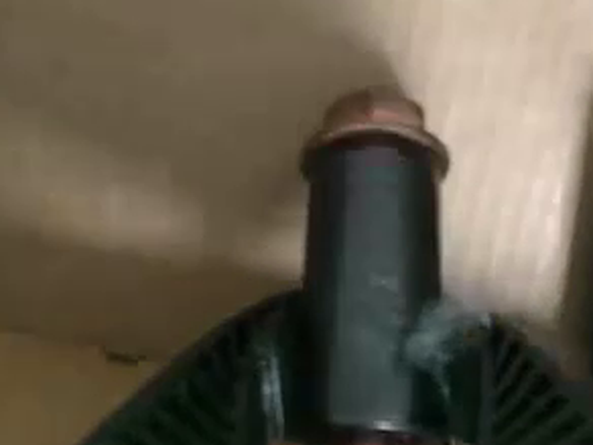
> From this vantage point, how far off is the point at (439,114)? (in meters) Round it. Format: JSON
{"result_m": 0.14}
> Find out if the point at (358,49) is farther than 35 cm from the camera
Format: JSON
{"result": false}
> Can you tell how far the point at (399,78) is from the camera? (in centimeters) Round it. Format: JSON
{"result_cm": 14}
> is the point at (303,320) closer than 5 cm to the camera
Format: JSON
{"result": false}
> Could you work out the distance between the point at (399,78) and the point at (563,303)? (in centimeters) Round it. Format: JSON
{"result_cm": 5}
